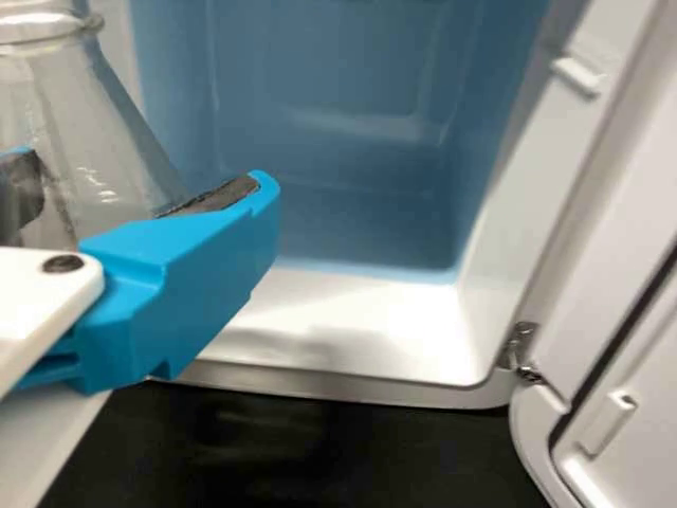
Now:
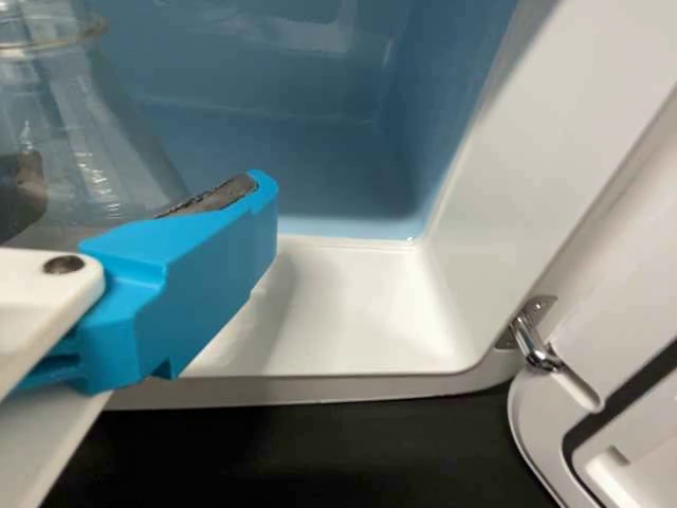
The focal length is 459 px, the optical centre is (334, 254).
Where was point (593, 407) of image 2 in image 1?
[564, 410]
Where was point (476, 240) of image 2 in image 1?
[487, 282]
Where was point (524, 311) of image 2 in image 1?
[517, 337]
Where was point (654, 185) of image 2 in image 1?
[583, 235]
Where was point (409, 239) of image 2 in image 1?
[446, 285]
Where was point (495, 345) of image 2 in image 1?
[497, 364]
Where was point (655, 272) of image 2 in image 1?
[589, 297]
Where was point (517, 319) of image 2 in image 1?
[511, 341]
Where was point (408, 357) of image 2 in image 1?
[429, 370]
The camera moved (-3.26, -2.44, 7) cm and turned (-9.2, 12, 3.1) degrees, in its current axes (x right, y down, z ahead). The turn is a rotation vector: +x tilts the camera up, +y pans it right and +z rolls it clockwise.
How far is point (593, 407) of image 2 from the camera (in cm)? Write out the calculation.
Same point in image 1: (564, 410)
Lens distortion: small
With the camera's turn undone = (564, 410) rotated by (9.2, -12, -3.1) degrees = (453, 314)
Parallax in x = 453 - 593 = -140 px
Pixels from centre = 453 - 334 = 119 px
Depth = (focal length × move right - pixels from centre × move ahead) / parallax = (459 × (-3.26) - 119 × 7) / (-140) = (-1496.34 - 833) / (-140) = -2329.34 / (-140) = 16.6 cm
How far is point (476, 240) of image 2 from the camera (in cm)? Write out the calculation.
Same point in image 1: (487, 282)
Lens distortion: small
With the camera's turn undone = (487, 282) rotated by (9.2, -12, -3.1) degrees = (385, 203)
Parallax in x = 385 - 476 = -91 px
Pixels from centre = 385 - 334 = 51 px
Depth = (focal length × move right - pixels from centre × move ahead) / parallax = (459 × (-3.26) - 51 × 7) / (-91) = (-1496.34 - 357) / (-91) = -1853.34 / (-91) = 20.4 cm
